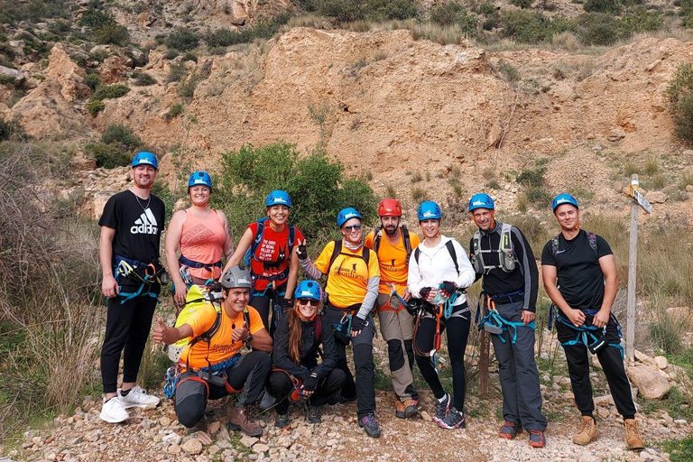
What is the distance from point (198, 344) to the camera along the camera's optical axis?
11.6ft

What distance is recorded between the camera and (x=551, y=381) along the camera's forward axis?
5.06 metres

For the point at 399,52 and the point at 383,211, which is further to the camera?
the point at 399,52

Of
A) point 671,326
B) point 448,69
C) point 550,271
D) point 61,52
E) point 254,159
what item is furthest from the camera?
point 61,52

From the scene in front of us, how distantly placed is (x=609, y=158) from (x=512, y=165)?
2757 mm

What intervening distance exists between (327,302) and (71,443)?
2.25 meters

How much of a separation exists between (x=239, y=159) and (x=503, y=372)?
7.99 m

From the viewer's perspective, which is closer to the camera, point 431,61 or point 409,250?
point 409,250

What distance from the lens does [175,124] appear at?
21656 mm

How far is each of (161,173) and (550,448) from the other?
17574mm

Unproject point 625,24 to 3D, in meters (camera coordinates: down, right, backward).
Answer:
(-9.86, 13.36, -21.30)

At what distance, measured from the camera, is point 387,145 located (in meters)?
14.8

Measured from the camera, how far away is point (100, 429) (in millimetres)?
3561

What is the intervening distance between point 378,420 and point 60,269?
4.02 meters

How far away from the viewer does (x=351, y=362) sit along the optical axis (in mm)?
5273

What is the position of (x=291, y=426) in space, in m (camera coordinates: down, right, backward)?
(1.67, -0.47, -3.80)

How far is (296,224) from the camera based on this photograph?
8.96 m

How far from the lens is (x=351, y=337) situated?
12.9 feet

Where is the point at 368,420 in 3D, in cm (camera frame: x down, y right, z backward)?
(158, 19, -373)

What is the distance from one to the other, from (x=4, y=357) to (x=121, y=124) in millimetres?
20972

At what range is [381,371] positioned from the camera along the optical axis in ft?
16.5

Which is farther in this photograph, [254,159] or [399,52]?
[399,52]

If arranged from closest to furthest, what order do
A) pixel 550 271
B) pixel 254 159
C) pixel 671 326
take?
pixel 550 271
pixel 671 326
pixel 254 159
